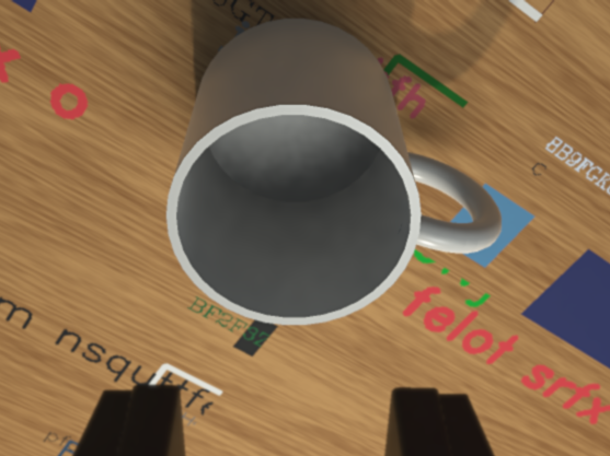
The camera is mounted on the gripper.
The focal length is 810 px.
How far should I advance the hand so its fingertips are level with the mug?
Roughly 0.206m.

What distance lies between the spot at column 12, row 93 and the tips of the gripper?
Roughly 0.238m.

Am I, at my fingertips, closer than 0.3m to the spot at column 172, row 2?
Yes.

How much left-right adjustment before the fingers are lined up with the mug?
0.006m to the right.

